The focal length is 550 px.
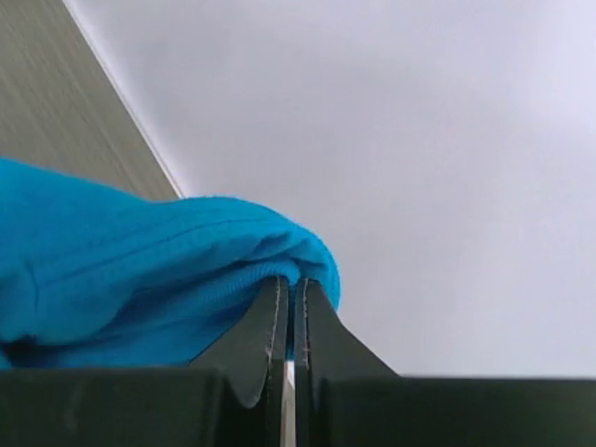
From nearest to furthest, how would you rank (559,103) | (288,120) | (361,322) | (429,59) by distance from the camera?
(559,103) → (429,59) → (288,120) → (361,322)

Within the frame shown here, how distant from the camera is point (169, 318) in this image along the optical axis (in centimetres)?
15.7

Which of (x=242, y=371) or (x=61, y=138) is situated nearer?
(x=242, y=371)

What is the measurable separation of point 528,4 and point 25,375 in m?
0.421

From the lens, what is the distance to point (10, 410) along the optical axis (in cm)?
3.4

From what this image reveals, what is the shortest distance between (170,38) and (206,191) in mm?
172

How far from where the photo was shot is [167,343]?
15.8cm

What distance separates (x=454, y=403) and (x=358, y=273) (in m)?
0.535

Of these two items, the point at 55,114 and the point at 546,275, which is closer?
the point at 546,275

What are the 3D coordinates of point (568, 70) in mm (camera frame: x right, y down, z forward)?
(193, -109, 383)

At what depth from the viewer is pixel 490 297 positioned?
1.619 feet

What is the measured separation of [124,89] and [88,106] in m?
0.052

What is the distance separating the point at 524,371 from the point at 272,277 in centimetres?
44.6

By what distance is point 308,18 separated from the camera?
0.473 meters

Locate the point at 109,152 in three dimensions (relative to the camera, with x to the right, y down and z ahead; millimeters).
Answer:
(-207, -78, 599)

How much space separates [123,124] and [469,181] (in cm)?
38.9

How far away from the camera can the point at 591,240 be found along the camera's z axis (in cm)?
42.4

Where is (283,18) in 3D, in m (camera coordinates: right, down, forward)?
(-0.013, -0.183, 0.486)

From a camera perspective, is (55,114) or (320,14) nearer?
(320,14)

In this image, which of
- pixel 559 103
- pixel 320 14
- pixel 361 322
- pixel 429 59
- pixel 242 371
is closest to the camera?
pixel 242 371

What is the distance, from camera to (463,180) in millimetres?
460

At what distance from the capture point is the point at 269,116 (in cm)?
54.0

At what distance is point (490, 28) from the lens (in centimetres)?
39.7
